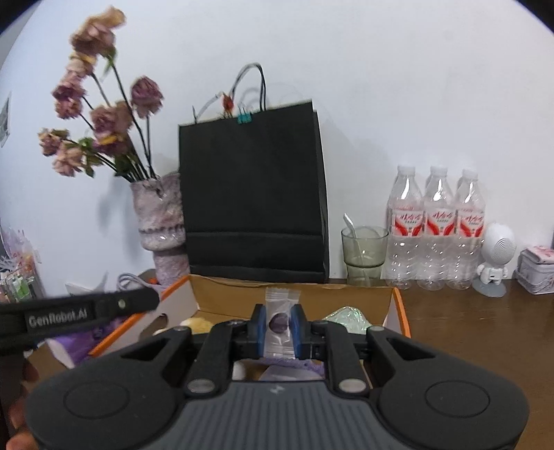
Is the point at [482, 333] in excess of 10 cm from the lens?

Yes.

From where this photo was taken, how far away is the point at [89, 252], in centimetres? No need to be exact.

79

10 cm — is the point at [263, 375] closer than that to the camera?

No.

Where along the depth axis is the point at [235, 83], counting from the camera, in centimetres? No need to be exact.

45

